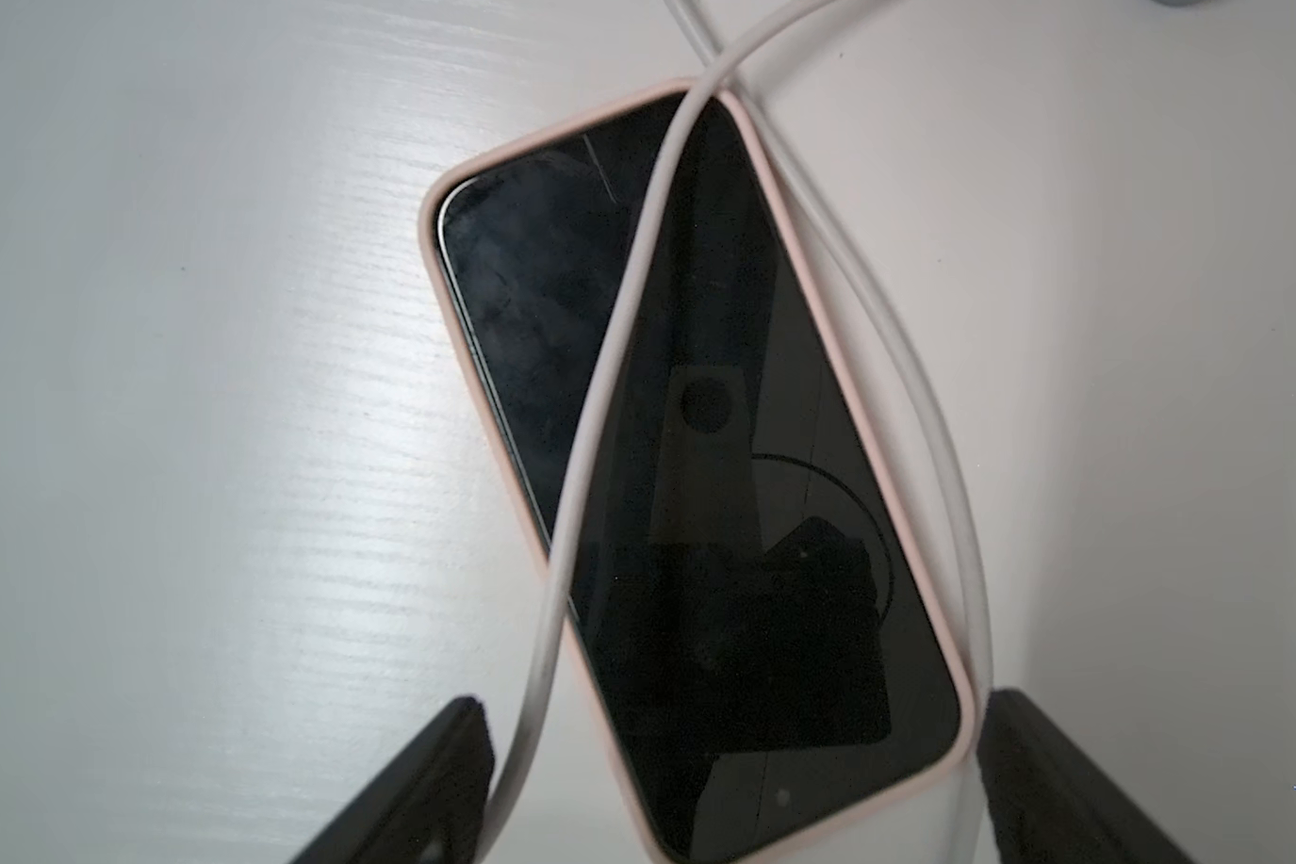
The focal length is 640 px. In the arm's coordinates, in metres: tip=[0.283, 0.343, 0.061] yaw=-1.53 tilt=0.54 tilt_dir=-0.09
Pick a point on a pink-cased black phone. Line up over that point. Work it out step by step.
Pink-cased black phone: at (746, 503)
Spot straight below the gripper: (731, 635)
Offset right in the image ~ 0.003 m
Offset up in the image ~ 0.027 m
Image right, in the arm's axes = (cos(yaw), sin(yaw)) = (cos(-1.53), sin(-1.53)) = (0.041, -0.999)
Image up, in the arm's axes = (-sin(yaw), cos(yaw)) = (0.999, 0.041)
Move = offset right * image right + offset up * image up = 0.003 * (0.041, -0.999) + 0.027 * (0.999, 0.041) = (0.027, -0.002) m
Goal = tip + move = (0.283, 0.343) + (0.027, -0.002) = (0.310, 0.341) m
Distance to move = sqrt(0.027**2 + (-0.002)**2) = 0.027 m
Lined up before the move (within 0.02 m)? 0.027 >= 0.02, so no
